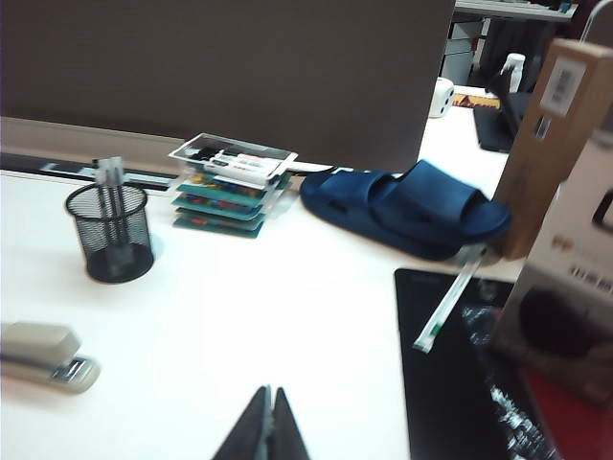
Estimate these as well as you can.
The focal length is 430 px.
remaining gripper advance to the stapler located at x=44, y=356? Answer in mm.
Estimated 210 millimeters.
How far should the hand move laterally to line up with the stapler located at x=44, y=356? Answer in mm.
238 millimeters to the left to line up with the stapler located at x=44, y=356.
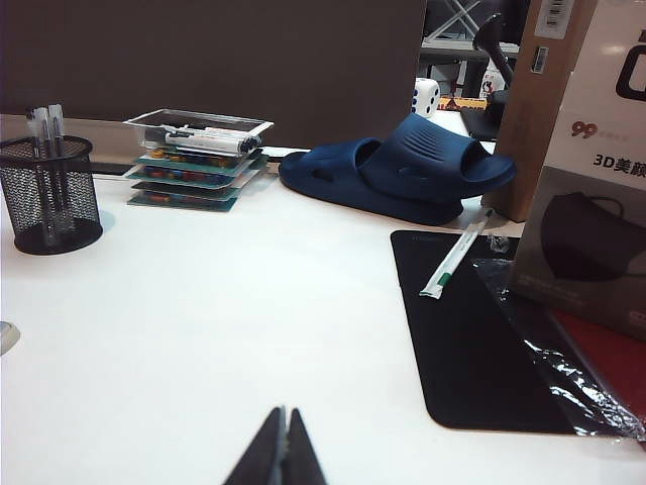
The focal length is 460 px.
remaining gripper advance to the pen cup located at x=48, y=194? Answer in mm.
Estimated 332 millimeters.
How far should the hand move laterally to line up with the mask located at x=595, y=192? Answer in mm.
208 millimeters to the right to line up with the mask located at x=595, y=192.
